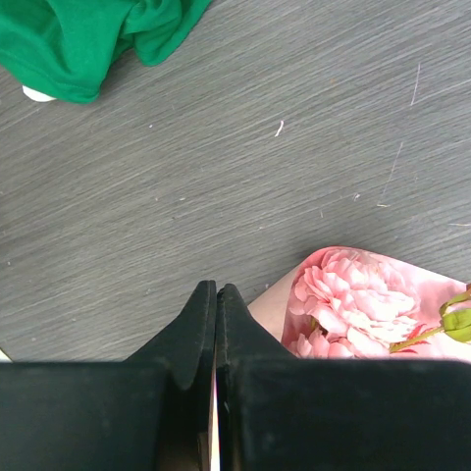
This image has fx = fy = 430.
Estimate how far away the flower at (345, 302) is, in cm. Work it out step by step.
Actual span ≈ 7.3 cm
Endpoints: (288, 302), (418, 302)
Apparent span = 418 - 288 = 130 px
Depth = focal length · actual span / apparent span = 430 · 7.3 / 130 = 24.1 cm
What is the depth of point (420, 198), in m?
0.272
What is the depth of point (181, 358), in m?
0.081
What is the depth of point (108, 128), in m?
0.342
